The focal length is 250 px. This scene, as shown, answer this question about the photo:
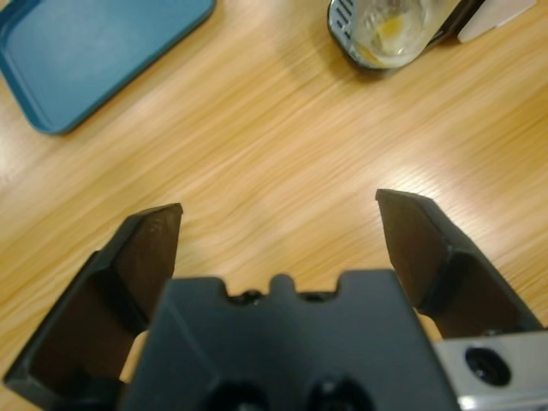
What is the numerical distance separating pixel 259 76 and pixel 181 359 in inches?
10.23

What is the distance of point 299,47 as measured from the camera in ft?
0.79

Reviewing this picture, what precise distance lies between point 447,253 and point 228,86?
0.806 feet

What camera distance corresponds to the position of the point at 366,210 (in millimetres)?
238

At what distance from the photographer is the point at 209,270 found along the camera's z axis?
0.25 metres

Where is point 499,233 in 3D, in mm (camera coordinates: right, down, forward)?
(198, 10, 227)

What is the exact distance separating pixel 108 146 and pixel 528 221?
16.08 inches

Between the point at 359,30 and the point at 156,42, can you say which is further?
the point at 156,42

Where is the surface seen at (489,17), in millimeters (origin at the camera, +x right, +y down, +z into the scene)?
(169, -165, 196)

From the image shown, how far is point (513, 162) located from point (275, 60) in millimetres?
238

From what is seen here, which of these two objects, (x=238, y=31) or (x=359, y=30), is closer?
(x=359, y=30)

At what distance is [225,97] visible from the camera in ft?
0.81

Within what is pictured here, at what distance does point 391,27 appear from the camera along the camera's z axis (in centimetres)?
17.1

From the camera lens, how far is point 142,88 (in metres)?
0.26

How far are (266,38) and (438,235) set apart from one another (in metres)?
0.25

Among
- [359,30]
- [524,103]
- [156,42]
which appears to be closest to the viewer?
[359,30]

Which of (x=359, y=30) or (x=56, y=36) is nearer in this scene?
(x=359, y=30)

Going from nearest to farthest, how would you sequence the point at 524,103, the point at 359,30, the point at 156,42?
1. the point at 359,30
2. the point at 524,103
3. the point at 156,42

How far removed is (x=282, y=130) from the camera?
0.24 meters

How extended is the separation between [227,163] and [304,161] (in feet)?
0.25

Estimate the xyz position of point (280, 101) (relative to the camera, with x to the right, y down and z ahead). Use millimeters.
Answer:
(1, -116, 244)

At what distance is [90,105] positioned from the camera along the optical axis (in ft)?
0.82

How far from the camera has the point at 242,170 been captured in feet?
0.81
